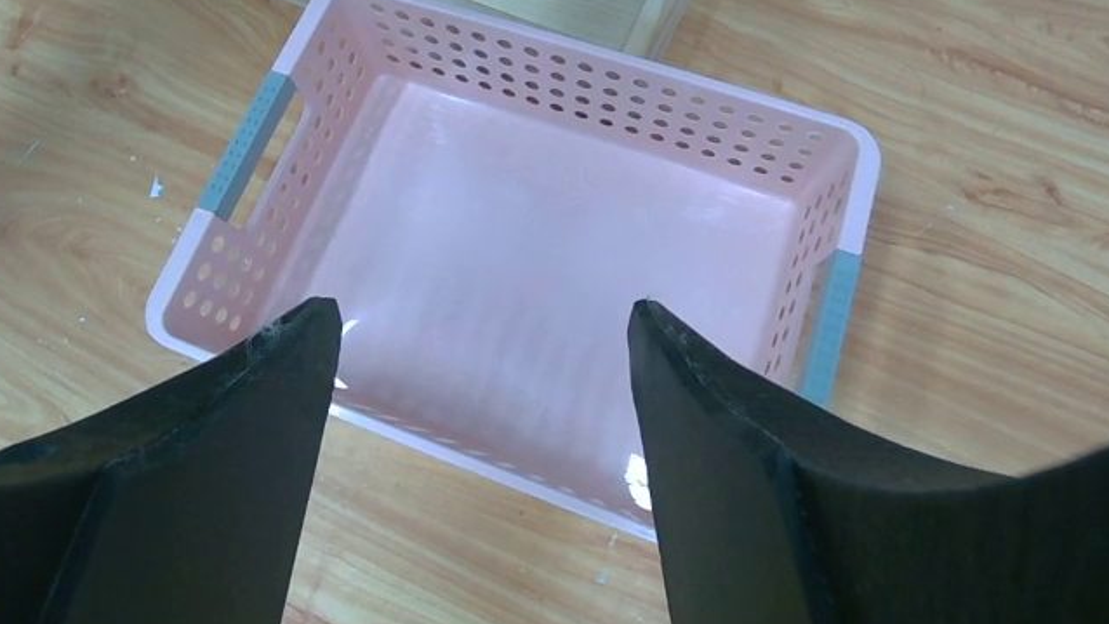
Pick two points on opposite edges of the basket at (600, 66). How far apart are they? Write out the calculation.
True size ≈ 29.5 cm
Opposite edges: (235, 138), (836, 363)
Size in the image = √((836 - 235)² + (363 - 138)²) = 642 px
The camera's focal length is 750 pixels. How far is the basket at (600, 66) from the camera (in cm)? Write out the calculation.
Distance = focal length × true size / size in the image = 750 × 29.5 / 642 = 34.5 cm
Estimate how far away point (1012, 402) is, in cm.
38.1
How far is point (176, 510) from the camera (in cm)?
7.9
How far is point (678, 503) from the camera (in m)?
0.11
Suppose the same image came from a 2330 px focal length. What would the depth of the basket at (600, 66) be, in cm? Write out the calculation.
Distance = focal length × true size / size in the image = 2330 × 29.5 / 642 = 107.1 cm
